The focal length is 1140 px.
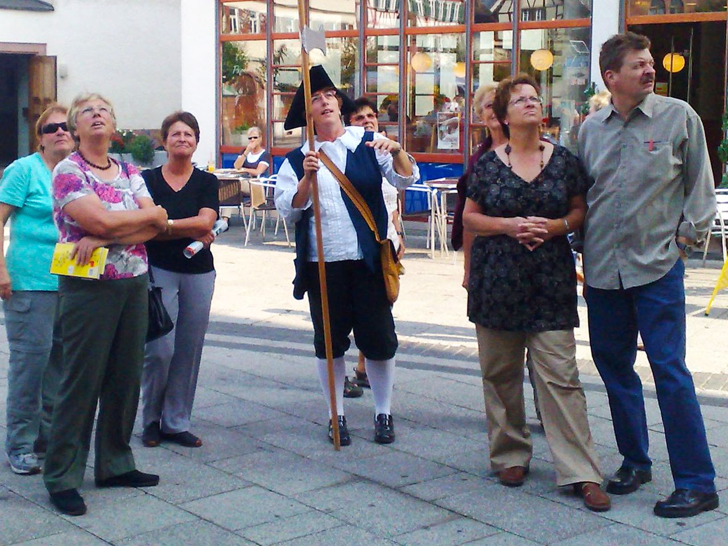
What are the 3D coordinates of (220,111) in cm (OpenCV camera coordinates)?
(-231, -261, 1838)

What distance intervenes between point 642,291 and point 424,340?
4.03 meters

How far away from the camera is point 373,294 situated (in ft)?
19.4

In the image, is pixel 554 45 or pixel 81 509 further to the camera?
pixel 554 45

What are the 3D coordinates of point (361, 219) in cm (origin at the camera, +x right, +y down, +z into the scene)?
(-1, -27, 585)

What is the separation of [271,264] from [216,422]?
7.00 m

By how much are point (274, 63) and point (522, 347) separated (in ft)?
42.3

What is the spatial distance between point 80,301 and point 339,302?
1549 millimetres

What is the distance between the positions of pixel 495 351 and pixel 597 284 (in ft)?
1.85

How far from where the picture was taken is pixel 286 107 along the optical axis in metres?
17.4

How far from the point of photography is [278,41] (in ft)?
56.9

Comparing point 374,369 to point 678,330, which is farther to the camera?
point 374,369

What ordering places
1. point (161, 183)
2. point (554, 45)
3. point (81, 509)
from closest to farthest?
point (81, 509), point (161, 183), point (554, 45)

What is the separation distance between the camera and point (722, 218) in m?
11.5

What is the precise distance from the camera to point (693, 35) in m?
14.2

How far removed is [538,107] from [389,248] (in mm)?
1212

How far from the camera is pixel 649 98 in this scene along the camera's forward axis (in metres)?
4.87

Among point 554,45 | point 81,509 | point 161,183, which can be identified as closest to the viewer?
point 81,509

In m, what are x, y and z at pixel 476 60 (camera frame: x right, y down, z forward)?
(1.49, -2.81, 15.11)

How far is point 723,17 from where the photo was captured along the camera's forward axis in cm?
1287

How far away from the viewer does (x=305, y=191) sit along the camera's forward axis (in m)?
5.77

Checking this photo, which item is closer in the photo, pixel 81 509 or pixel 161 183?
pixel 81 509

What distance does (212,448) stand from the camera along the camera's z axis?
584 cm
